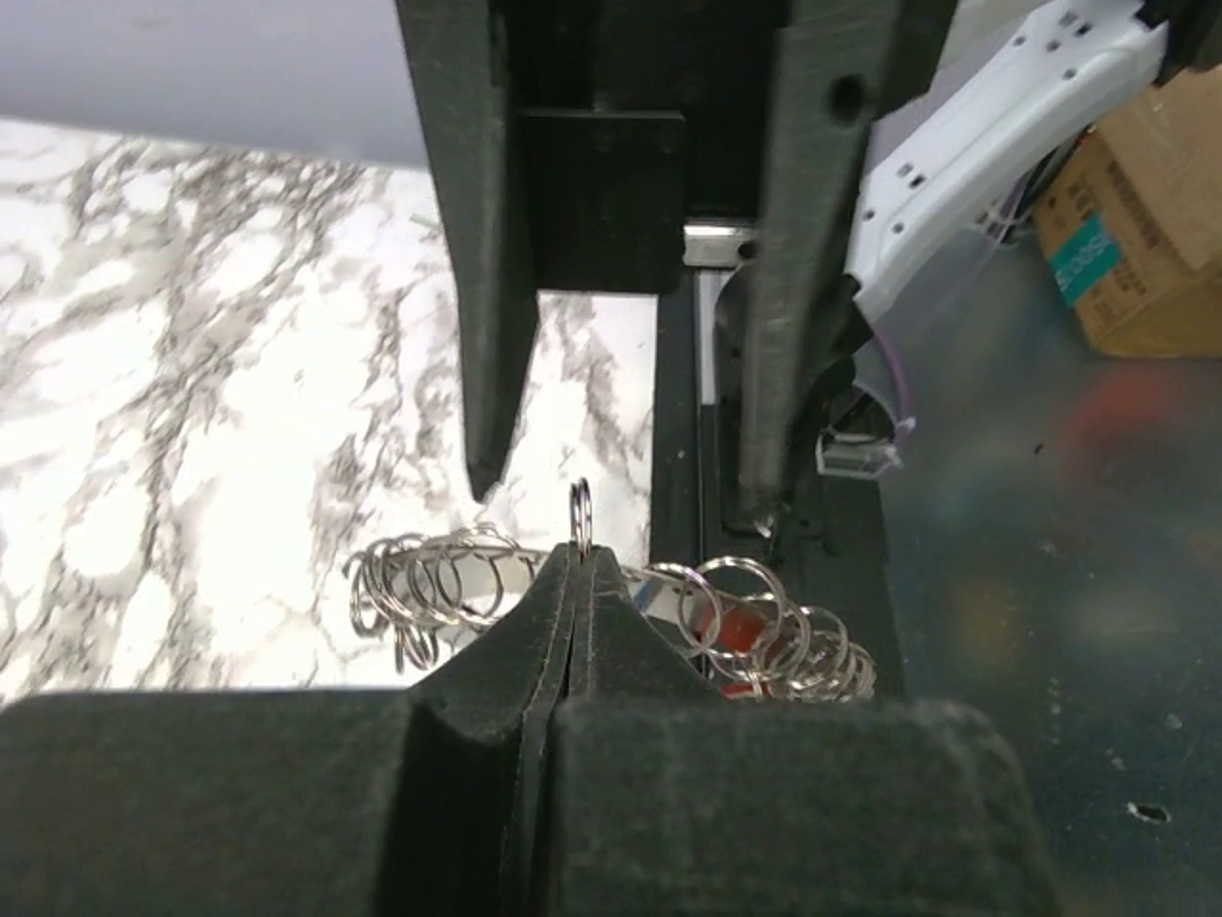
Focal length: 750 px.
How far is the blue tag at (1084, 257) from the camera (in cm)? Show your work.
Actual span ≈ 5.6 cm
Endpoints: (1058, 282), (1109, 236)
Apparent span = √((1109 − 1058)² + (282 − 236)²) = 69 px
Distance = focal length × actual span ÷ apparent span = 750 × 5.6 ÷ 69 = 60.9 cm
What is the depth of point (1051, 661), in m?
0.474
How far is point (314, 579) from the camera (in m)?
0.452
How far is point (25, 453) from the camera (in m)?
0.476
